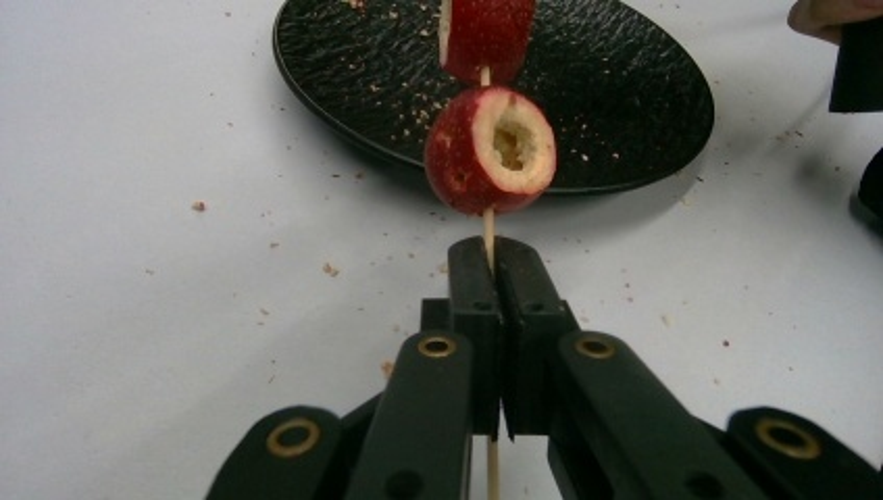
is the cored red fruit at (488, 155) narrow enough for a gripper opening of 4 cm? Answer in JSON.
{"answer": true}
Would a robot that picked up the black textured plate at (615, 82) and carried it to the cored red fruit at (488, 155) need to move it farther from the camera or closer to the camera? Answer in JSON.
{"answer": "closer"}
